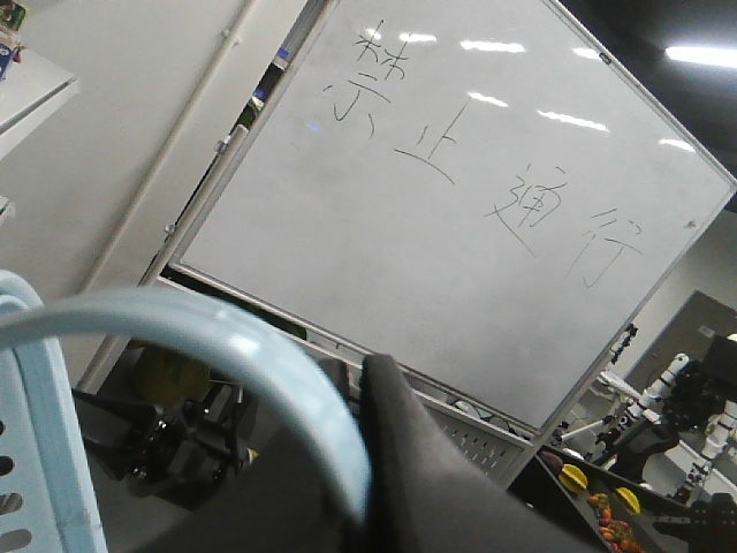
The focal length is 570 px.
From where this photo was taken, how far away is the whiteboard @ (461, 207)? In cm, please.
113.4 centimeters

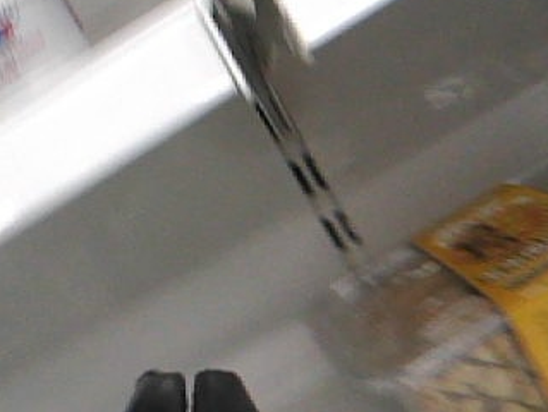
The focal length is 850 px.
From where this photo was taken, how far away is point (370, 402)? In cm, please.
60.9 centimeters

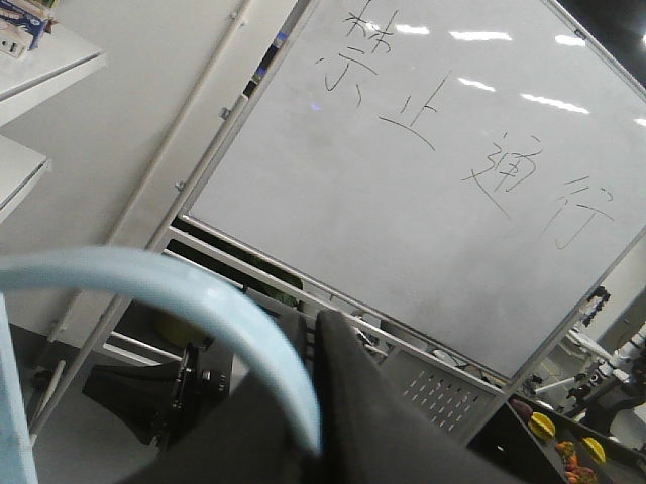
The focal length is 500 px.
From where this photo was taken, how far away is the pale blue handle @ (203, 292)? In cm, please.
7.3 centimeters

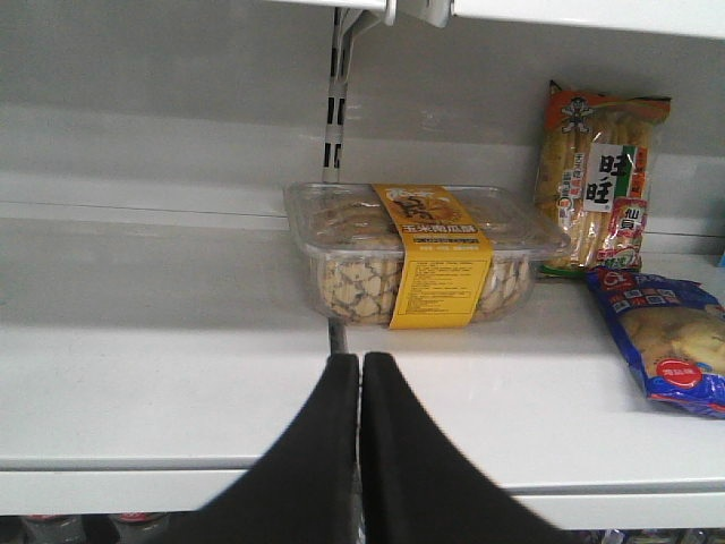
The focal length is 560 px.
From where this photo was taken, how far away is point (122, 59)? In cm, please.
56.9 centimeters

